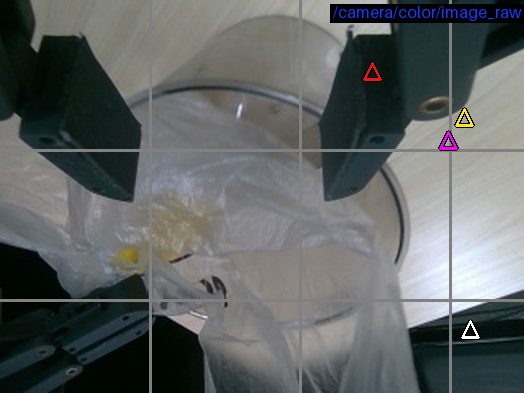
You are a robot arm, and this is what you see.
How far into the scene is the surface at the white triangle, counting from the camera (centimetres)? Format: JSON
{"result_cm": 90.2}
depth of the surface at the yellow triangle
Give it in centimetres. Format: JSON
{"result_cm": 28.0}
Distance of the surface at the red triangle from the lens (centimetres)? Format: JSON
{"result_cm": 6.9}
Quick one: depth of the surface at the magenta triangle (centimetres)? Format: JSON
{"result_cm": 29.5}
